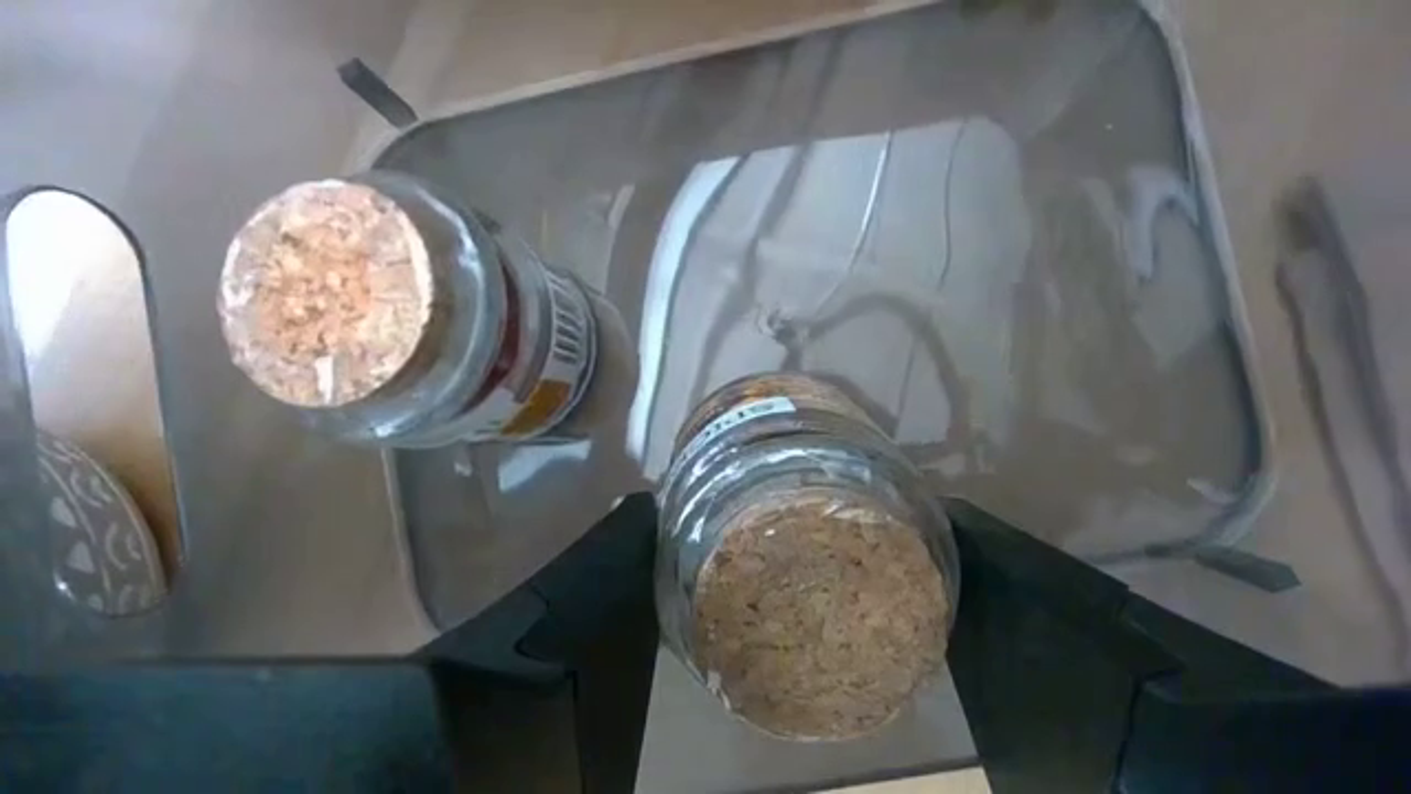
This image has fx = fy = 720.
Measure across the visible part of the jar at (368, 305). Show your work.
Physical size ≈ 6.1 cm
Edge pixels: (241, 232), (562, 416)
Size in pixels = √((562 - 241)² + (416 - 232)²) = 370 px
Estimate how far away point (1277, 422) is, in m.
0.138
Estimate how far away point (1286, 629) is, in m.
0.137
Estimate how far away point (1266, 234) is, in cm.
14.1
